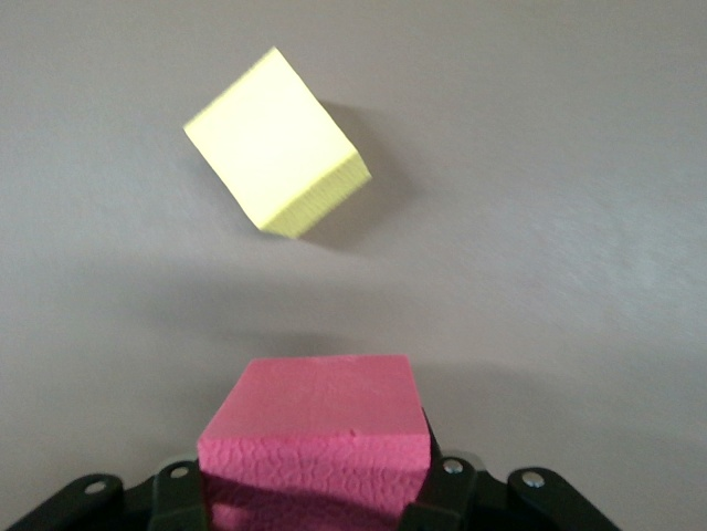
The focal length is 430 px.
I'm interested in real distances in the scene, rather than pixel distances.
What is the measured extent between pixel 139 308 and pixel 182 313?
3.0cm

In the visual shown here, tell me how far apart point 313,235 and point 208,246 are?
0.221 ft

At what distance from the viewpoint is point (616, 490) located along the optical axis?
0.737ft

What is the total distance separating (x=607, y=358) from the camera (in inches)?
8.95

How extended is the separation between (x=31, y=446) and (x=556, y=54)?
407mm

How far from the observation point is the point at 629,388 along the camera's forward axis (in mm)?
225

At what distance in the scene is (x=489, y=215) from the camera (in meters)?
0.24

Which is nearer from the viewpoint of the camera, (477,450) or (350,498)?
(350,498)

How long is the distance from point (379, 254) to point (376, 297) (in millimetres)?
24

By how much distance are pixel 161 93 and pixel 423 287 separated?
0.21 meters

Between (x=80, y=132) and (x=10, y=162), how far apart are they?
57 mm

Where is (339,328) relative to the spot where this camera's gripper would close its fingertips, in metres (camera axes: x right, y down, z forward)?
(0.001, -0.024, 0.087)

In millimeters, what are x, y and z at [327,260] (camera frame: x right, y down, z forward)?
(-17, -4, 253)

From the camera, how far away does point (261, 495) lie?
0.11m

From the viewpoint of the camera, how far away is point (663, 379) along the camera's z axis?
223mm

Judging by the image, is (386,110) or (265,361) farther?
(386,110)

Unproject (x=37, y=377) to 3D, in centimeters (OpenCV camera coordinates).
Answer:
(-21.3, 7.4, 28.3)

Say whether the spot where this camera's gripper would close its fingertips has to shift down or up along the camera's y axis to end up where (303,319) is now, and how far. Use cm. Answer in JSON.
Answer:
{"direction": "up", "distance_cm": 2.9}

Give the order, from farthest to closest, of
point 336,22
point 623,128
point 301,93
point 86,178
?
point 86,178 > point 336,22 > point 623,128 > point 301,93

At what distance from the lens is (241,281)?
0.26 m

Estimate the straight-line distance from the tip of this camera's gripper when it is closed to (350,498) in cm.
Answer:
5.6

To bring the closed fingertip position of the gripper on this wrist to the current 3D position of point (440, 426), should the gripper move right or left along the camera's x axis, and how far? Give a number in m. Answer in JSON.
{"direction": "right", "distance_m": 0.058}

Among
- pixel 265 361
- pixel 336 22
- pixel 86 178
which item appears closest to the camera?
pixel 265 361

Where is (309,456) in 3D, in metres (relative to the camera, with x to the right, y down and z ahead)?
(-0.012, 0.047, 0.107)

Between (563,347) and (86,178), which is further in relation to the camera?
(86,178)

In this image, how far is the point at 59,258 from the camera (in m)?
0.28

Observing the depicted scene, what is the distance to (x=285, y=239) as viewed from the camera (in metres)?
0.26
